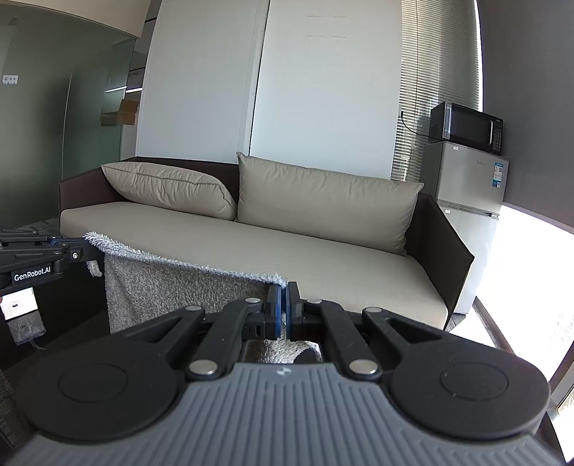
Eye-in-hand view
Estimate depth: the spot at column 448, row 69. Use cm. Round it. 147
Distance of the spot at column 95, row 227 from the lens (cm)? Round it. 106
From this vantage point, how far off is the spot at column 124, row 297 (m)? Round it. 0.17
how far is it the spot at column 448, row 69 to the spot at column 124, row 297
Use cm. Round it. 224
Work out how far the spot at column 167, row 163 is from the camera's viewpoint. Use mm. 1697
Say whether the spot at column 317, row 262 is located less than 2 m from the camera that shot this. Yes.
